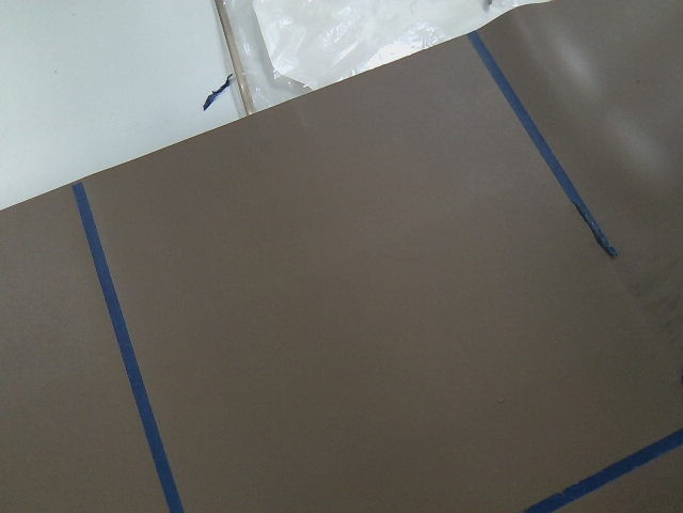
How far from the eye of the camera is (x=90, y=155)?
1.862ft

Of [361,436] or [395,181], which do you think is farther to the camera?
[395,181]

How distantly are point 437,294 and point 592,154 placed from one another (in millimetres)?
199

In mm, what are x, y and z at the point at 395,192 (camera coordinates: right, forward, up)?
(48, 445, 60)

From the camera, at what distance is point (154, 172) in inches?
17.83

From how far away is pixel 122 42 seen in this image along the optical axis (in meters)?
0.61

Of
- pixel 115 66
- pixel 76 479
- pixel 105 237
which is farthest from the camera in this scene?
pixel 115 66

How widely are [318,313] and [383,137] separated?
0.575 feet

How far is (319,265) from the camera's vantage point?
0.43 metres

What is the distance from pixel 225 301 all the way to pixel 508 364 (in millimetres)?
238

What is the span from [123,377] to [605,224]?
428 millimetres

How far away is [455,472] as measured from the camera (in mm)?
378

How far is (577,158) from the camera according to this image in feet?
1.49

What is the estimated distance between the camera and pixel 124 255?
430mm

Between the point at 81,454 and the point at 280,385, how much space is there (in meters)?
0.16

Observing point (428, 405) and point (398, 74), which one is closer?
point (428, 405)

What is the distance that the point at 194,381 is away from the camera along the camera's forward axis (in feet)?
1.31

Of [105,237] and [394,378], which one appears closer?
[394,378]

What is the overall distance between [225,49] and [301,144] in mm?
235

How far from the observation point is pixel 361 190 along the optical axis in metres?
0.45

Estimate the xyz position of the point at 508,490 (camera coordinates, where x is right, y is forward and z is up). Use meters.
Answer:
(0.126, 0.374, -0.174)

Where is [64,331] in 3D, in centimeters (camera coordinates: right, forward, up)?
(-23.1, 41.2, -6.0)

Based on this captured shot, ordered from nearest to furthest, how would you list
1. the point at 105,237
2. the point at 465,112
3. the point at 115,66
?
the point at 105,237 → the point at 465,112 → the point at 115,66
